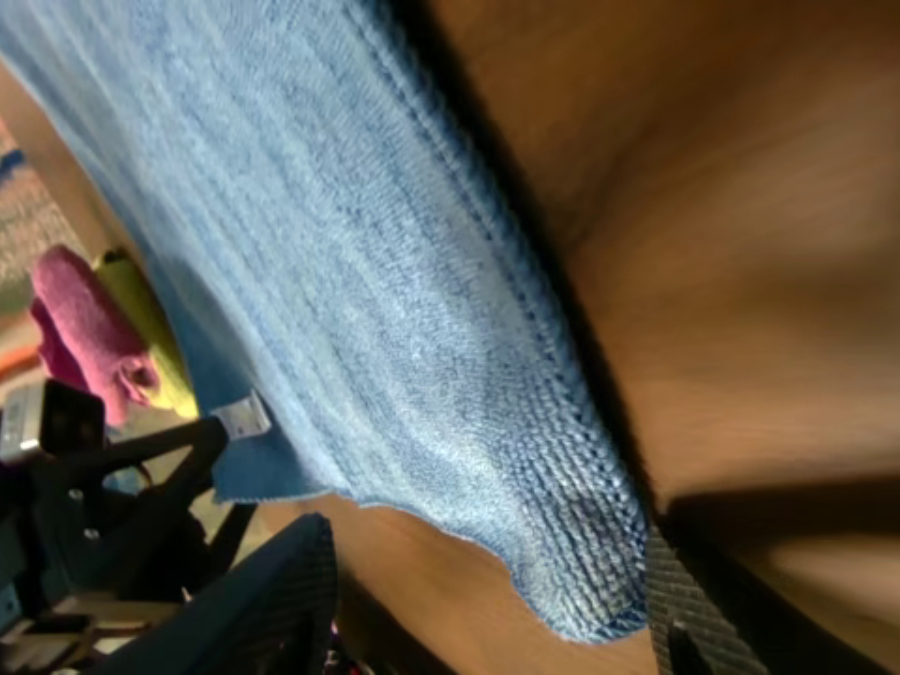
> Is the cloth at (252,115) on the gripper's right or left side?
Left.
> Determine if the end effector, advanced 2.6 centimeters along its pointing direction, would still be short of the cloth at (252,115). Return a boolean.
True
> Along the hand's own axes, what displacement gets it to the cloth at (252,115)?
4.8 centimeters left, 6.1 centimeters up and 5.7 centimeters forward.
